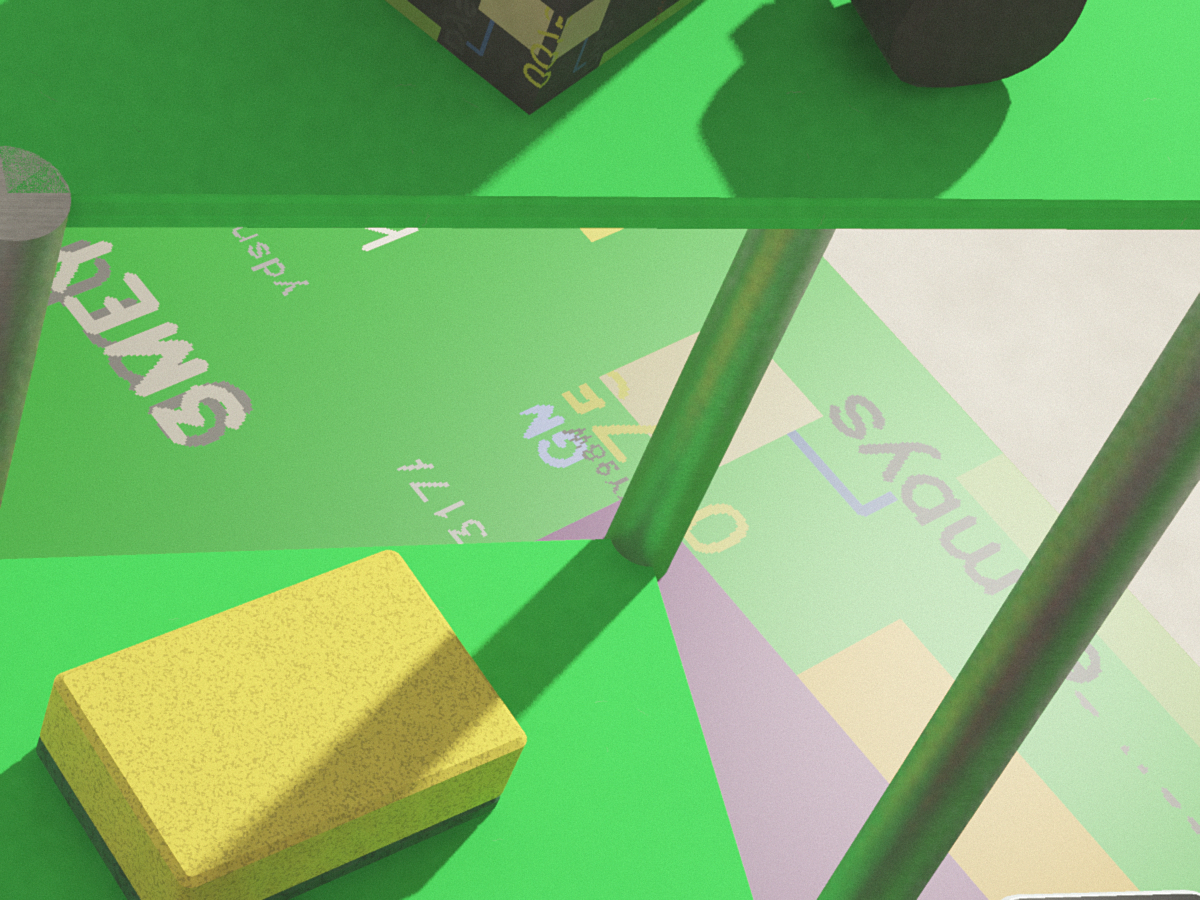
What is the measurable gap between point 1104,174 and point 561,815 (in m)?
0.32

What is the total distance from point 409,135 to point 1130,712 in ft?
1.52

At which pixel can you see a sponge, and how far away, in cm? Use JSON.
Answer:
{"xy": [280, 740], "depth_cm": 83.1}

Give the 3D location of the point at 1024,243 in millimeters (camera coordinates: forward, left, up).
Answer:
(2289, -293, 143)

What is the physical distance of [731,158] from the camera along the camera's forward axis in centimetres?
58.8

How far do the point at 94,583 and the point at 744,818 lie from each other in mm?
188

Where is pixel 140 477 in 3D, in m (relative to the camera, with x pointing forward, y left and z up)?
(0.924, 0.128, -0.008)

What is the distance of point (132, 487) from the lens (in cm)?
92.1

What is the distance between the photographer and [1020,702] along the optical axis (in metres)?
0.73

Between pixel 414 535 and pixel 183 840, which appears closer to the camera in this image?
pixel 183 840

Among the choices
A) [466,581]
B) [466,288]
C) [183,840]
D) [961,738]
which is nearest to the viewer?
[961,738]

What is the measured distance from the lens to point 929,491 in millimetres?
1003

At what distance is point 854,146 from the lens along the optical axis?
59.9 cm

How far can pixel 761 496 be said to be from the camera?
3.226 feet

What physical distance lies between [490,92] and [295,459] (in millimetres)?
373

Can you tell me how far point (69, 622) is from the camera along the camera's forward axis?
0.88 meters

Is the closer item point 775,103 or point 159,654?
point 775,103

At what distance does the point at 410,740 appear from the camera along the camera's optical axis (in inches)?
33.15
